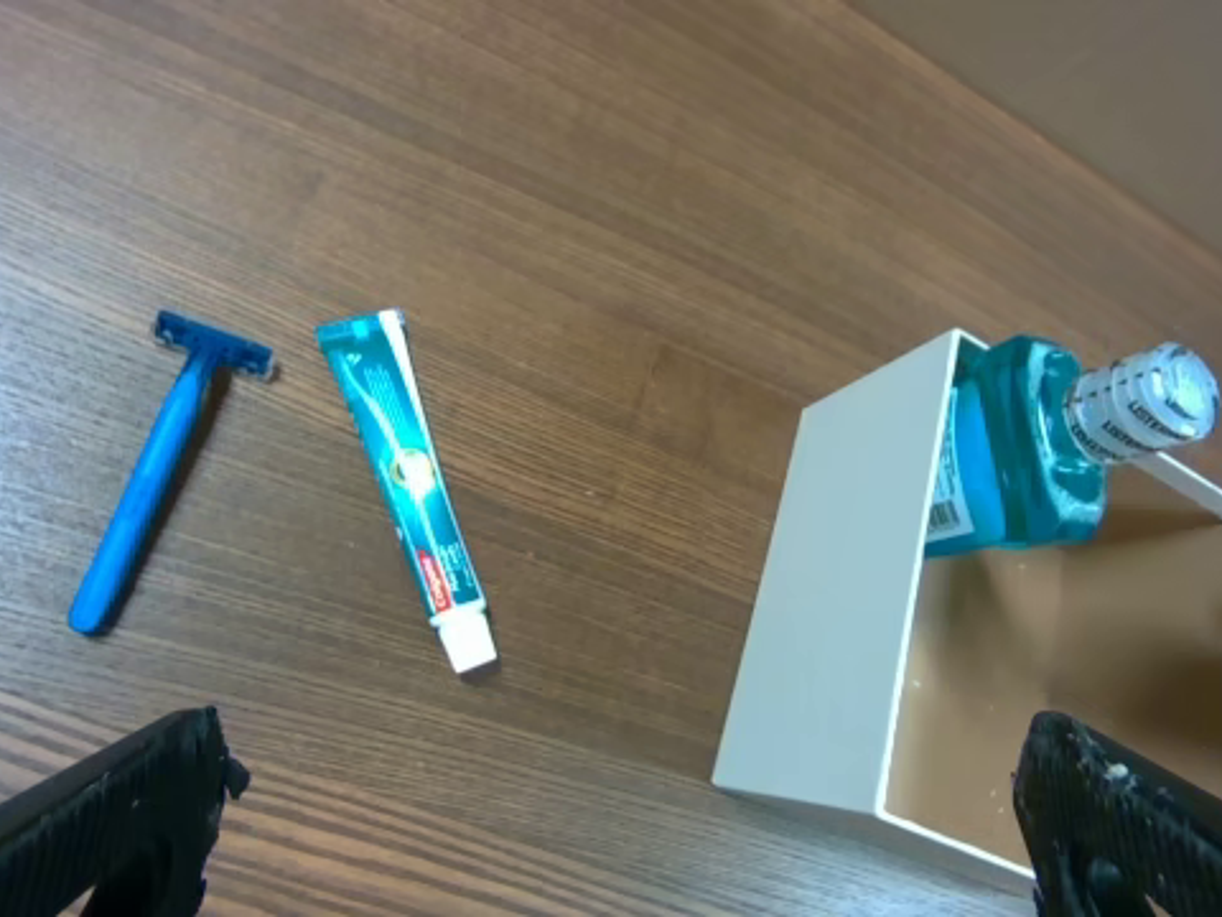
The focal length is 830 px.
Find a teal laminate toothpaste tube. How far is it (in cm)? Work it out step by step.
Pixel: (360, 342)
Edges: (356, 315), (473, 668)
Apparent span = sqrt((473 - 356)**2 + (668 - 315)**2) = 372 px
Real span ~ 14.3 cm
Depth = focal length * real span / apparent span = 830 * 14.3 / 372 = 31.9 cm
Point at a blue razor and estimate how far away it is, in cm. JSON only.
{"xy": [220, 352], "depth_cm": 29.6}
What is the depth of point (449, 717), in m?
0.306
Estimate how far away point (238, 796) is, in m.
0.272
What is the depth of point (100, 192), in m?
0.305
